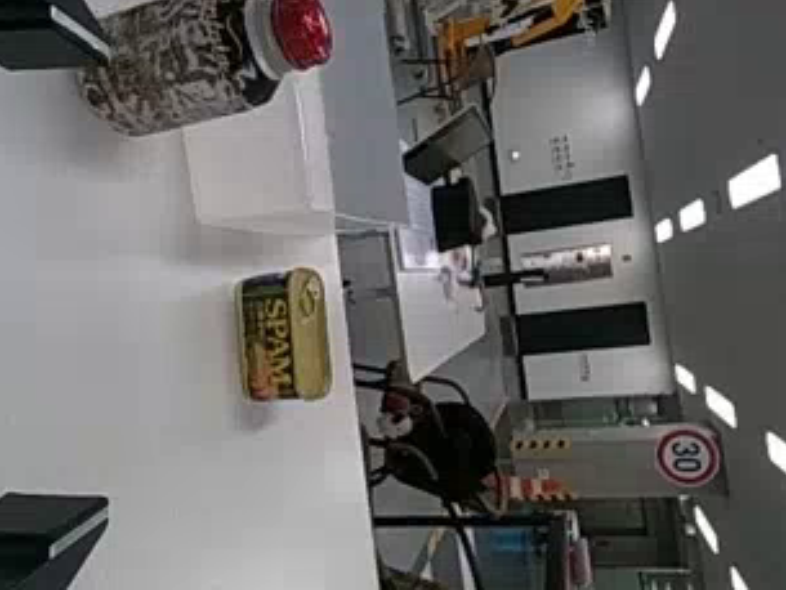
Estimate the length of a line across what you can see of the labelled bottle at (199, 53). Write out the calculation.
True size ≈ 13.5 cm
Opposite edges: (81, 83), (329, 22)
Apparent size = √((329 − 81)² + (83 − 22)²) = 255 px
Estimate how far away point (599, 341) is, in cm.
689.0
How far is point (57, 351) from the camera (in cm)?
27.0
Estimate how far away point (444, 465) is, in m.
1.709
